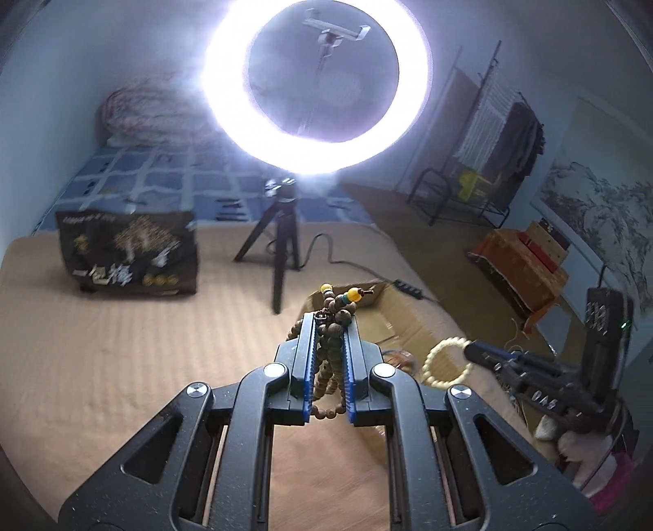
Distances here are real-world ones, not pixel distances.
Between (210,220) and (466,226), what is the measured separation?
2.34 m

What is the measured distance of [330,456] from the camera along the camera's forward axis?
234mm

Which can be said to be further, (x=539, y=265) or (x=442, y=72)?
(x=442, y=72)

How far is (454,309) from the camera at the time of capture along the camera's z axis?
3.663 feet

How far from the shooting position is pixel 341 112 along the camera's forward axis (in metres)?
0.27

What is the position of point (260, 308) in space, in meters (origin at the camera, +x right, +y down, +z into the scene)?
(-0.106, 0.080, 0.384)

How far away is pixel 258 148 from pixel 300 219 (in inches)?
15.31

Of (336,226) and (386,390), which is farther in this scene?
(336,226)

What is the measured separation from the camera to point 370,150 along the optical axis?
30.2 centimetres

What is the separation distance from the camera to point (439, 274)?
132.4 centimetres

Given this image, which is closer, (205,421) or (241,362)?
(205,421)

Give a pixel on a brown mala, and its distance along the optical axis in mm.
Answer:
[333, 339], 107 mm

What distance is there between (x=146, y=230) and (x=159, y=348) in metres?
0.16

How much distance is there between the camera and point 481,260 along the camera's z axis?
1535 mm

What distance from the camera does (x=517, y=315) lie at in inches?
50.08

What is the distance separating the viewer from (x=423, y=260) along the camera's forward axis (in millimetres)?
1382

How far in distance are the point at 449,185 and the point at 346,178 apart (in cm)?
81.7

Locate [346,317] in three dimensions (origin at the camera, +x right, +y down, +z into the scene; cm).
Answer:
(0.9, 2.7, 11.0)
